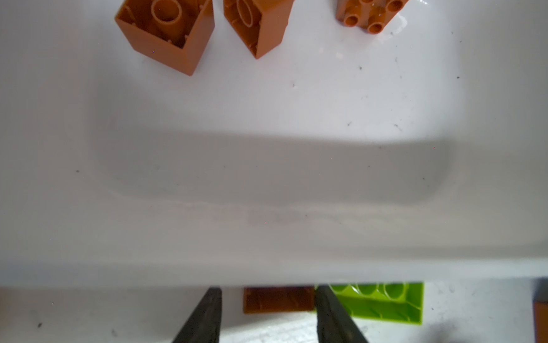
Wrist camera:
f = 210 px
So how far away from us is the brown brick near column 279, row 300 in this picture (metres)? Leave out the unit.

0.095

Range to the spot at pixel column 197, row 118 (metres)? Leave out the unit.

0.114

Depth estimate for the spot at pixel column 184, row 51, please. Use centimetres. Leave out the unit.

9.4

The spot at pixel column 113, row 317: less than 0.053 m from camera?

no

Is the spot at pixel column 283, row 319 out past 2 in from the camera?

yes

